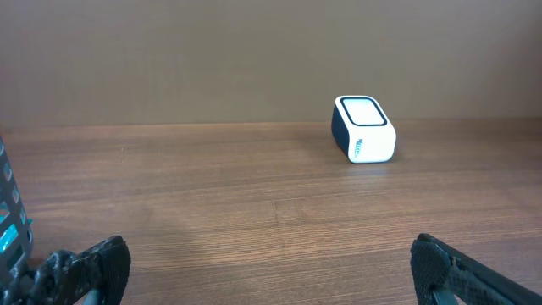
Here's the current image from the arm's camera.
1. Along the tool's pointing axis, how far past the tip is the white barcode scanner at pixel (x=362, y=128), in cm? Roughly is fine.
The white barcode scanner at pixel (x=362, y=128): 37 cm.
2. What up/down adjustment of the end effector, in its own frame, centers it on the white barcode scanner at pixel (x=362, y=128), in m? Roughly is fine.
Move the gripper 0.10 m down.
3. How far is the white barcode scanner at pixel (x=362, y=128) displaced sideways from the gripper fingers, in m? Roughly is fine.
Close to 0.15 m right.
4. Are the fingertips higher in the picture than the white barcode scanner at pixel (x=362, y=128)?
No.
